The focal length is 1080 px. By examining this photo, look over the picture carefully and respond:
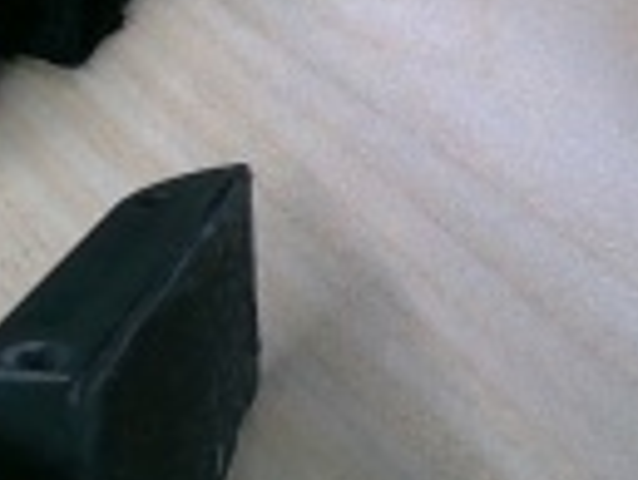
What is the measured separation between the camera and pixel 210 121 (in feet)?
0.41

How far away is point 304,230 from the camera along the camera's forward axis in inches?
4.60

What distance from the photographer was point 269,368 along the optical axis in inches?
4.40

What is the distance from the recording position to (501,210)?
11.4 centimetres

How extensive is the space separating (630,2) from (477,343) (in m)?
0.05

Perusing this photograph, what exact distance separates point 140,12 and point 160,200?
55 mm

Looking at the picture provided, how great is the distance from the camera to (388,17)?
0.13m

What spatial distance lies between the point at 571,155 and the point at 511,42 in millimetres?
16

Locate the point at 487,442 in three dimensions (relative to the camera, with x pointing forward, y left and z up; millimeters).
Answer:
(105, -17, -20)

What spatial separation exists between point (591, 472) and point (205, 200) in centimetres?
4.8

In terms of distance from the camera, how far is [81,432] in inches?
2.45

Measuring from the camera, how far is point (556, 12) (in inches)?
4.84

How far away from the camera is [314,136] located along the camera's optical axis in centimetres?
12.1

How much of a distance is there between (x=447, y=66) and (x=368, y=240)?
0.90 inches

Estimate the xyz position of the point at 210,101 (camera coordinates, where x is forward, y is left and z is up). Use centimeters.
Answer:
(12.5, 1.2, 1.6)

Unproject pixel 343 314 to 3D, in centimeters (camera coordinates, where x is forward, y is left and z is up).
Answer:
(11.3, -0.3, -0.8)

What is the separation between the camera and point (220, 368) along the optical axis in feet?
0.27

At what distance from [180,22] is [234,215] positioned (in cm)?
5.2
